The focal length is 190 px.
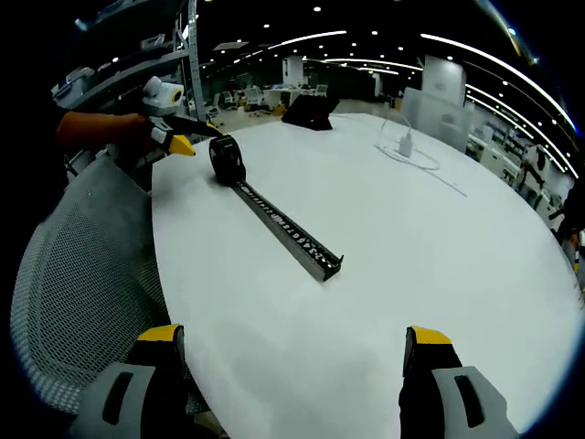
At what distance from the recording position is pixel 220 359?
5.32 inches

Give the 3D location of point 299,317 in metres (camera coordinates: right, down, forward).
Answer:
(0.004, 0.078, 0.165)

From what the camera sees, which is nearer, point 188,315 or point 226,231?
point 188,315

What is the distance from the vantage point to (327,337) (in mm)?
151

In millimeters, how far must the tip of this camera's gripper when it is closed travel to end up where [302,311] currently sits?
45

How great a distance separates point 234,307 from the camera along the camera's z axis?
0.564ft

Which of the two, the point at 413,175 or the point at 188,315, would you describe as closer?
the point at 188,315

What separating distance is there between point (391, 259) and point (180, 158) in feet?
1.840

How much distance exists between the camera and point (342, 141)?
45.5 centimetres

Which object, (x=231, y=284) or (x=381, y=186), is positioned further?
(x=381, y=186)

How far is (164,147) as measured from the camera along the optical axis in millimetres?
229

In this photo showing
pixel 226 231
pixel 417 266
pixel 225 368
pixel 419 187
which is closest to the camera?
pixel 225 368

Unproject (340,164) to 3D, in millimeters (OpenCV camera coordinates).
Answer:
(89, -135, 360)

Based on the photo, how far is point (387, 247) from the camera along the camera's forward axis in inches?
8.50

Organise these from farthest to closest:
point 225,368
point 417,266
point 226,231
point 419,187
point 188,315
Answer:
point 419,187 > point 226,231 > point 417,266 > point 188,315 > point 225,368

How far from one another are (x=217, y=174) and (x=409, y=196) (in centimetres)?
35.2

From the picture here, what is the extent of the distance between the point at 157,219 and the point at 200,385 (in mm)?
267

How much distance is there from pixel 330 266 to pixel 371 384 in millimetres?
123

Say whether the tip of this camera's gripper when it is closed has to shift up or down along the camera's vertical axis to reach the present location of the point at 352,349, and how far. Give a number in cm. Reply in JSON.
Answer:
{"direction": "down", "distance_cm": 4.0}

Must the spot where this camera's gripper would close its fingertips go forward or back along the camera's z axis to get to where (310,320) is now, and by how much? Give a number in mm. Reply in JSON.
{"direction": "forward", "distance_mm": 37}

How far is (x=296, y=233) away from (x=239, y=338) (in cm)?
13.2

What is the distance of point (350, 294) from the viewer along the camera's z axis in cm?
17.8

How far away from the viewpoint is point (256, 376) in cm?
12.7

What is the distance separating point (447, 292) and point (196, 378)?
0.904 feet

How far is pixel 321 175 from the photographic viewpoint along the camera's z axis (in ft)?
1.087

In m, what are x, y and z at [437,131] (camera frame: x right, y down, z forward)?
(0.815, -0.580, 0.777)

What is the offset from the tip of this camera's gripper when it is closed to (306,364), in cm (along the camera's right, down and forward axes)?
(0.5, 4.8, 0.9)
